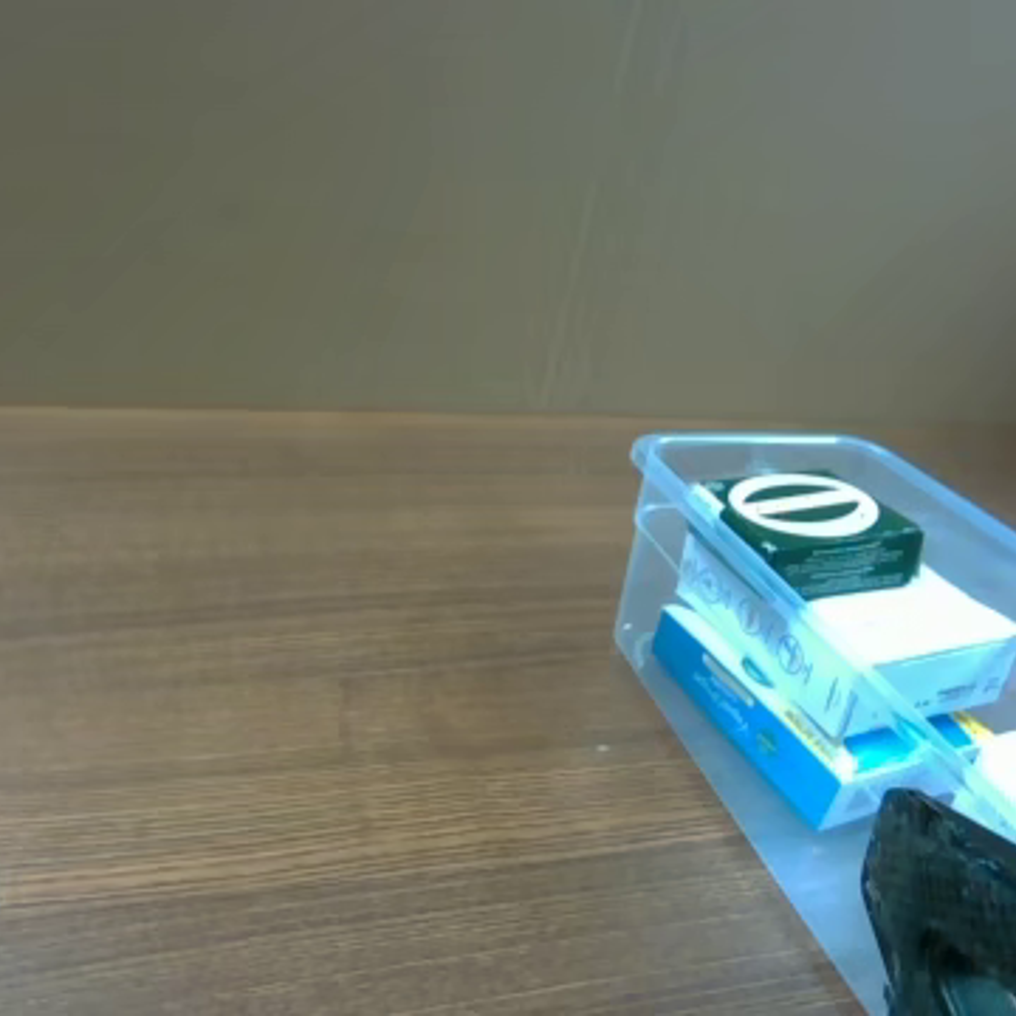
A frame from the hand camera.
Q1. The green Zam-Buk box — how wide is it in reality?
A1. 68 millimeters

